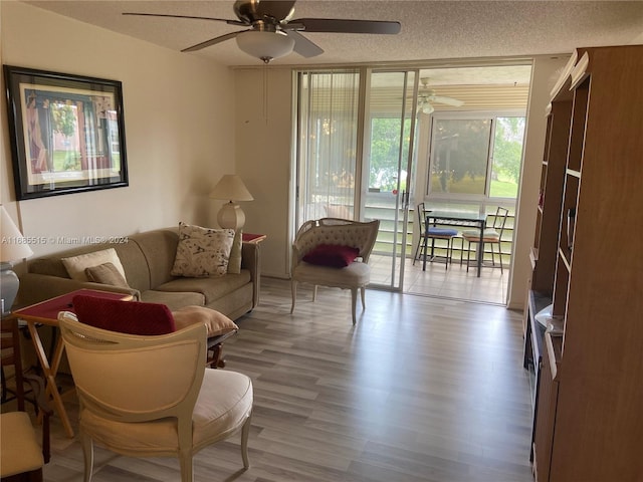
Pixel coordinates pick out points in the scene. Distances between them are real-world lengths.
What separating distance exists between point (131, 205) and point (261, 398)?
2.09 meters

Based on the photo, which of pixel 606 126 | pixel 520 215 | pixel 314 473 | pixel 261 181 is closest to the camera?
pixel 606 126

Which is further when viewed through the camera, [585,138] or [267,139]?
[267,139]

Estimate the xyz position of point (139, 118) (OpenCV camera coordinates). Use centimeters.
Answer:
(-156, -105, 410)

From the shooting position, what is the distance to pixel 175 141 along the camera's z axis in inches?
181

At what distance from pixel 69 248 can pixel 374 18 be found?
2.70 meters

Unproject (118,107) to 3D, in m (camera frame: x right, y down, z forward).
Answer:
(-1.62, -1.06, 3.82)

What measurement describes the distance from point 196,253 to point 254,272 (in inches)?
23.3

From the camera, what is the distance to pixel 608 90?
5.66 feet

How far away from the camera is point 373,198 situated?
5348 mm

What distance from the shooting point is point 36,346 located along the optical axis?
2.58 metres

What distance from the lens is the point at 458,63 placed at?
4.58 metres

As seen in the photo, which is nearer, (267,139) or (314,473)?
(314,473)

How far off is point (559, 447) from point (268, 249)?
415cm

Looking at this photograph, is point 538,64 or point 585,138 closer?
point 585,138

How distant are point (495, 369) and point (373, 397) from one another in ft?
3.42

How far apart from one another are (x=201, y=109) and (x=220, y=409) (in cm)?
368

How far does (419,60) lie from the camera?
4.74 meters

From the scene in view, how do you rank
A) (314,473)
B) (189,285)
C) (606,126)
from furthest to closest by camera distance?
(189,285) → (314,473) → (606,126)

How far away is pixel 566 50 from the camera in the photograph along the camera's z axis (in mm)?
4094

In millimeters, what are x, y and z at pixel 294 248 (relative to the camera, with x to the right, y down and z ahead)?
(-257, 73, 4617)

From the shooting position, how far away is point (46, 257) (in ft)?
10.9

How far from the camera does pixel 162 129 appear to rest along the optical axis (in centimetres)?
439
